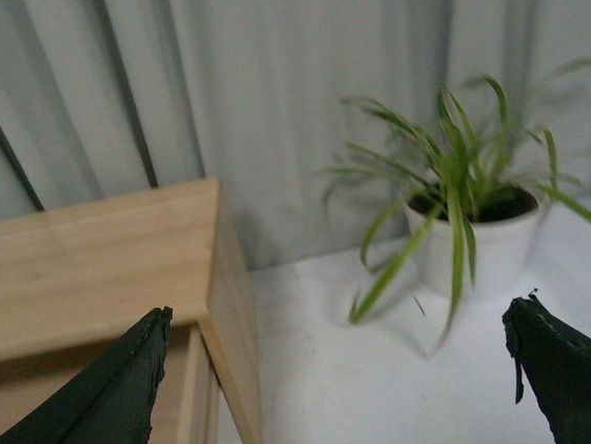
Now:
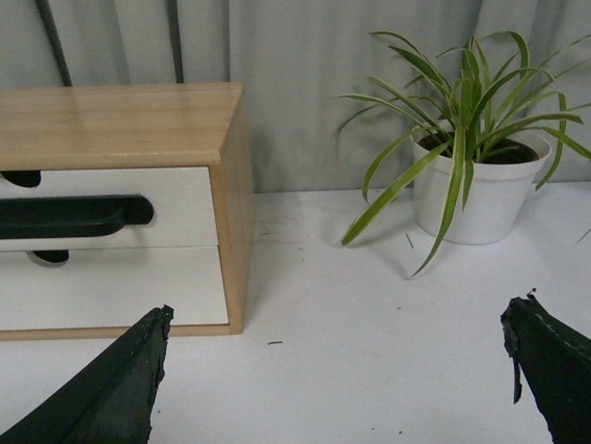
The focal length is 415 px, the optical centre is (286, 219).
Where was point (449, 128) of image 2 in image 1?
[436, 179]
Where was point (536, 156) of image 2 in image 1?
[533, 200]
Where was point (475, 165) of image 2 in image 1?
[474, 229]
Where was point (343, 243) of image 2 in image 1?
[351, 322]
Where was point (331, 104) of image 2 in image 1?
[313, 174]
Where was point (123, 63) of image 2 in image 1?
[90, 174]
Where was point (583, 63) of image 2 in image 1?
[561, 94]
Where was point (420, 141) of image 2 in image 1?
[411, 202]
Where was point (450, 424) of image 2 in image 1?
out of view
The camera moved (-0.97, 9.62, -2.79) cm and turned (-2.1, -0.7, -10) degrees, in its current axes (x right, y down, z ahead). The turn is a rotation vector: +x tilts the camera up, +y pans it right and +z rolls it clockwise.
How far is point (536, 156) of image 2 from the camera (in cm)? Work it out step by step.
Same point in image 1: (533, 200)
Lens distortion: small
With the camera's turn undone = (533, 200) rotated by (2.1, 0.7, 10) degrees = (541, 229)
Parallax in y = 229 - 156 = 73 px
Pixels from centre = 229 - 219 = 10 px
Depth = (focal length * move down - pixels from centre * move ahead) / parallax = (415 * 9.62 - 10 * (-2.79)) / 73 = (3992.3 - (-27.9)) / 73 = 4020.2 / 73 = 55.1 cm
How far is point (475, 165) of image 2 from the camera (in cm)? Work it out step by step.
Same point in image 1: (474, 229)
Lens distortion: small
With the camera's turn undone = (474, 229) rotated by (2.1, 0.7, 10) degrees = (477, 247)
Parallax in y = 247 - 165 = 82 px
Pixels from centre = 247 - 219 = 28 px
Depth = (focal length * move down - pixels from centre * move ahead) / parallax = (415 * 9.62 - 28 * (-2.79)) / 82 = (3992.3 - (-78.12)) / 82 = 4070.42 / 82 = 49.6 cm
